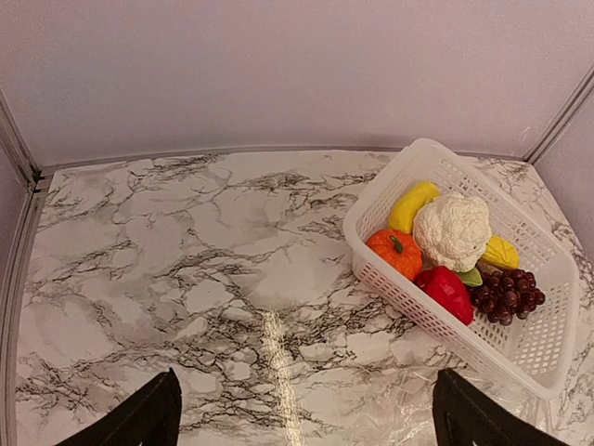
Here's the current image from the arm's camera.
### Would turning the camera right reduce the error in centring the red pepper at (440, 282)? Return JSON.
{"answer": "yes"}

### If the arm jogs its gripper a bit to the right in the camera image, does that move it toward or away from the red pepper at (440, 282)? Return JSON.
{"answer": "toward"}

